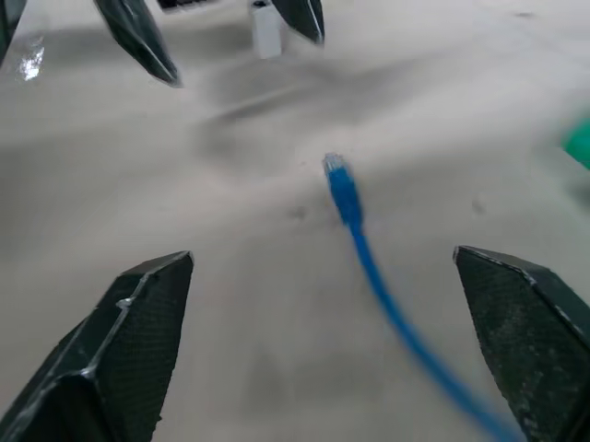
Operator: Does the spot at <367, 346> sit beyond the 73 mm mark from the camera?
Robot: Yep
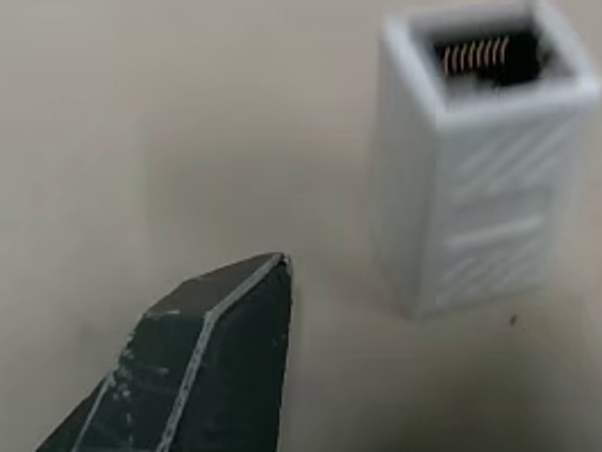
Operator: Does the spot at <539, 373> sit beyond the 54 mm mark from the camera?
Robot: Yep
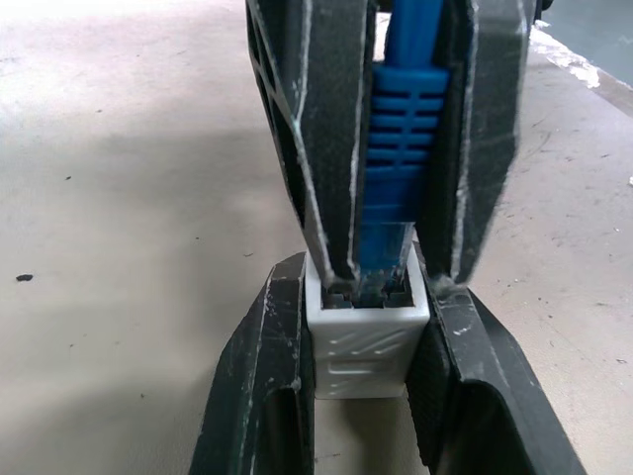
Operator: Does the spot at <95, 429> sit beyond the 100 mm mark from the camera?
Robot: Nope
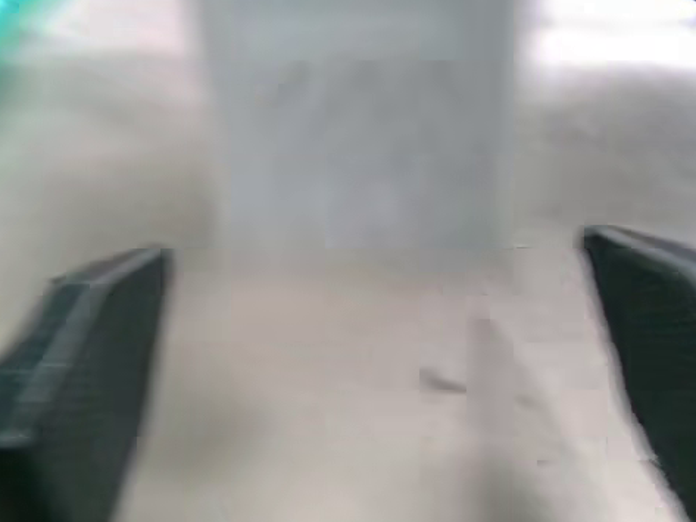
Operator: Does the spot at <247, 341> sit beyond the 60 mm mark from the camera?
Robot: Yep
